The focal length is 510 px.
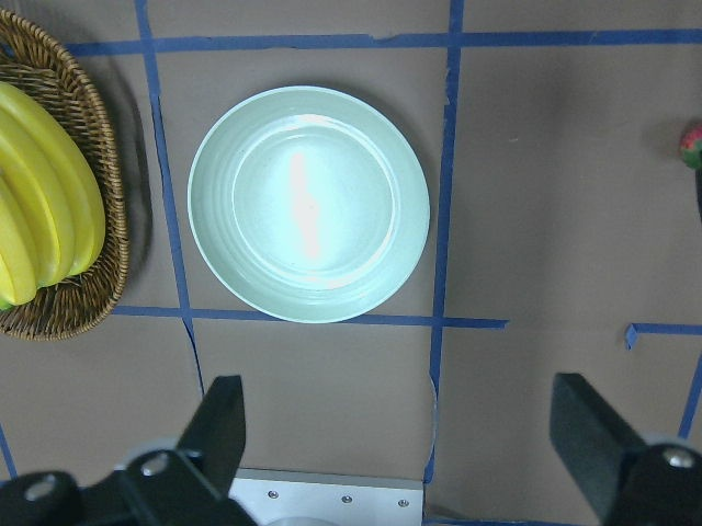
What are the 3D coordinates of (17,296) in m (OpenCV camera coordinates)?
(-0.254, 0.026, 0.379)

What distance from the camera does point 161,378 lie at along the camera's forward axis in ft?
1.704

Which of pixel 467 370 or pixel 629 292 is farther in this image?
pixel 467 370

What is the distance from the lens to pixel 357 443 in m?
0.527

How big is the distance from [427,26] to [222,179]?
19.9cm

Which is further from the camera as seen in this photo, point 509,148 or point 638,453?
point 509,148

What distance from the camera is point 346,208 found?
426 millimetres

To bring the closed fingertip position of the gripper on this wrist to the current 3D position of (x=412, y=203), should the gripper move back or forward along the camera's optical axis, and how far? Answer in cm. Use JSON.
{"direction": "forward", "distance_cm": 25.2}

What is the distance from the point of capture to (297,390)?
50.9 cm

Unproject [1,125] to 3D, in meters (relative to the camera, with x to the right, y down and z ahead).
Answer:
(-0.251, -0.096, 0.358)

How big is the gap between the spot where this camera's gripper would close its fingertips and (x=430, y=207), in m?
0.284

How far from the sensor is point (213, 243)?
1.426 ft

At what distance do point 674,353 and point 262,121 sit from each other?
16.10 inches

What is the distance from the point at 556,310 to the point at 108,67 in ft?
1.398

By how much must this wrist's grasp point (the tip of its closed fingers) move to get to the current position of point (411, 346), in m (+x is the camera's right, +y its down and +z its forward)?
(0.037, 0.041, 0.319)

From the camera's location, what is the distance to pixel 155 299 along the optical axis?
485 millimetres

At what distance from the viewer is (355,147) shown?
40.4 centimetres

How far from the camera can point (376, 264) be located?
1.433ft

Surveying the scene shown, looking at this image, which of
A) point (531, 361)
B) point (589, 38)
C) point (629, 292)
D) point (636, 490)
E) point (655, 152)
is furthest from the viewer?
point (531, 361)

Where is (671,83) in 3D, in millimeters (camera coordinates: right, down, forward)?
(230, -131, 376)

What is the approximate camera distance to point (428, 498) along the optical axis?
546mm

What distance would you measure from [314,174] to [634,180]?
0.834ft

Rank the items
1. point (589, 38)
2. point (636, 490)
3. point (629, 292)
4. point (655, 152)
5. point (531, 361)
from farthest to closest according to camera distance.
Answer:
point (531, 361)
point (629, 292)
point (655, 152)
point (589, 38)
point (636, 490)

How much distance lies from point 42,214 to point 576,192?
0.409 m

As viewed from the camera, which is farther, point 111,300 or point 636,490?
point 111,300

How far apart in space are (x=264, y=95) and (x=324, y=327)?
21.2cm

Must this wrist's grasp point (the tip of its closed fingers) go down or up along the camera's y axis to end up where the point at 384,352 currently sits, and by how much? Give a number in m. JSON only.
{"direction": "down", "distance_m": 0.047}
